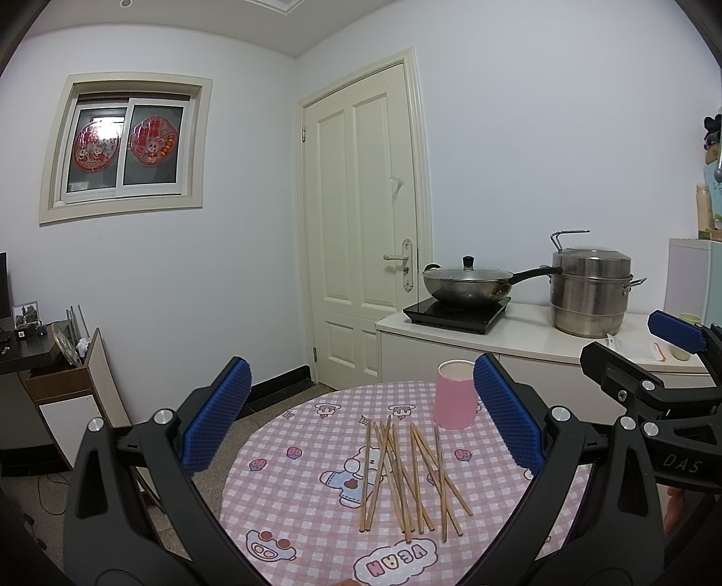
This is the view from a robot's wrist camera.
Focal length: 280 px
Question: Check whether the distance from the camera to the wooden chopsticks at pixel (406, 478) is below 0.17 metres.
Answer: nope

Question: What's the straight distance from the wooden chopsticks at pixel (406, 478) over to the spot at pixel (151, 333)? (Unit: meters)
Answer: 1.462

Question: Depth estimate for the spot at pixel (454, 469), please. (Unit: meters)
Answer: 0.328

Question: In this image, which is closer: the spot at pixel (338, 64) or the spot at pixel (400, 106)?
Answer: spot at pixel (400, 106)

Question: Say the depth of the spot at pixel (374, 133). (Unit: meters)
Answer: 1.340

